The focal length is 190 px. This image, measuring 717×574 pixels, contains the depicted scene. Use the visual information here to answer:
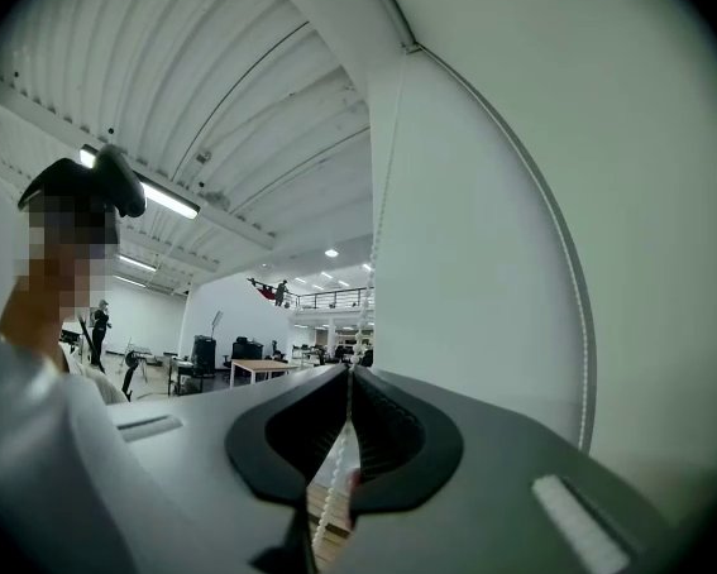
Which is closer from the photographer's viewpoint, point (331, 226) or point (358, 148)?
point (358, 148)

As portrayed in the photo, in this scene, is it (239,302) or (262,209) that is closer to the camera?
(262,209)

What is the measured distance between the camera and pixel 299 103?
0.810 meters

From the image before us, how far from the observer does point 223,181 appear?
4.389 feet

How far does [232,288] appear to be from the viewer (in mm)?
4119

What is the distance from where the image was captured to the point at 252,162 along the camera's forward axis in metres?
1.202

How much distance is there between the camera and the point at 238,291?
166.09 inches

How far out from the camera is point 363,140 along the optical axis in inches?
42.74

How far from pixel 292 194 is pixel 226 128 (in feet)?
2.556

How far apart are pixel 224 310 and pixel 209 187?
3.457 m

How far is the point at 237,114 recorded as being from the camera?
806mm

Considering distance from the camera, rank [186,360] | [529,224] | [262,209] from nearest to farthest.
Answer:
[529,224] → [262,209] → [186,360]

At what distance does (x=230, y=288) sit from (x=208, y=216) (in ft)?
10.138

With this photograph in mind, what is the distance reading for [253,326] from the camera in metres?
4.400

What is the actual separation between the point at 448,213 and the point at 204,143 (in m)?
1.741

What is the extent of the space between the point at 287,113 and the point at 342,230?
1124 mm

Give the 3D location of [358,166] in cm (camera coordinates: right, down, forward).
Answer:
(0.3, -91.5, 129.3)

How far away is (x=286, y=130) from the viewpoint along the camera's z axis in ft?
3.230

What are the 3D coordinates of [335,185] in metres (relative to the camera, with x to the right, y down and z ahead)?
(-0.192, -0.863, 1.487)

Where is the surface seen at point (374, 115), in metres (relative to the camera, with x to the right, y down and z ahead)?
(0.040, -0.392, 0.344)

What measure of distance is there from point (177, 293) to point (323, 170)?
482.9 cm

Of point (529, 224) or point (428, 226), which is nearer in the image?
point (529, 224)

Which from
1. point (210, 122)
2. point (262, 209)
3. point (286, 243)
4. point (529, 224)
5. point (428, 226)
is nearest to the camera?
point (529, 224)
